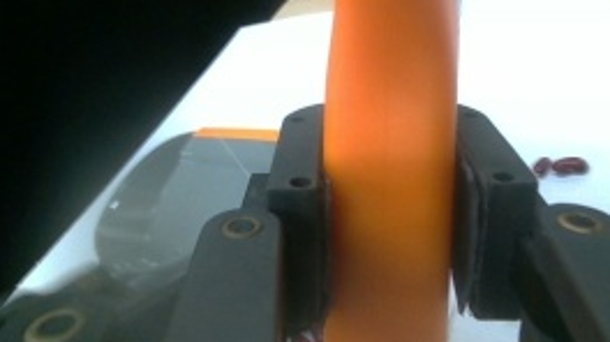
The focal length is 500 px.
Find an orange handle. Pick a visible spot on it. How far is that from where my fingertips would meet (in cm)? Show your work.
Where the fingertips would meet: at (373, 143), depth: about 11.2 cm
Orange handle: at (389, 70), depth: about 8.1 cm
Ahead = object depth - fingertip depth = 8.1 - 11.2 = -3.1 cm
Right of the fingertips: about 0.0 cm
Down from the fingertips: about -1.4 cm
Straight-line distance = sqrt(ahead^2 + right^2 + down^2) = sqrt((-3.1)^2 + 0.0^2 + (-1.4)^2) = 3.4 cm
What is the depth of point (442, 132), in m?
0.083
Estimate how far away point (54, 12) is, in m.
1.076
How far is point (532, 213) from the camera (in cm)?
7.4
